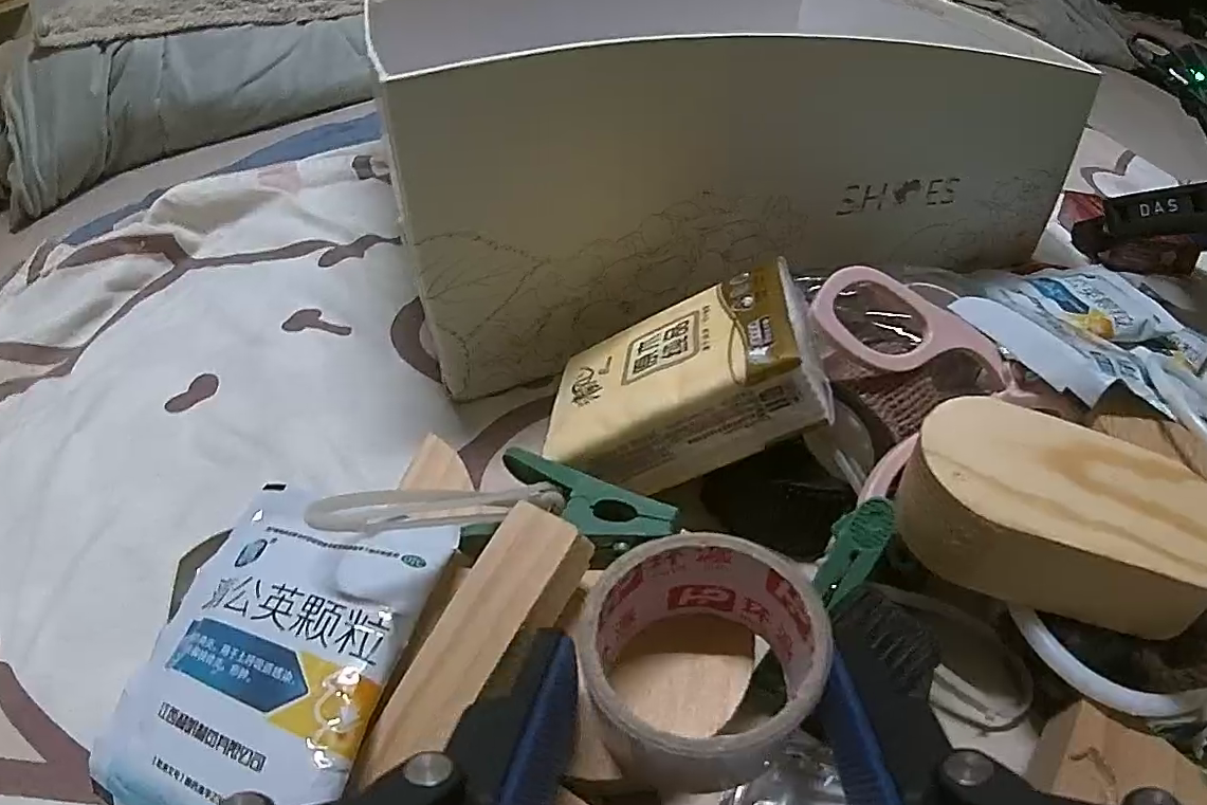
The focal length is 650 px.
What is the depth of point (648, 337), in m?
0.176
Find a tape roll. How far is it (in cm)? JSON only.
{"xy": [682, 574], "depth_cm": 13.0}
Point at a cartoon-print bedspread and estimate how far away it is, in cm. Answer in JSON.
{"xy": [294, 354], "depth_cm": 22.1}
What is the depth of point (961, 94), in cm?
19.5
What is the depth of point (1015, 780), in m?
0.071
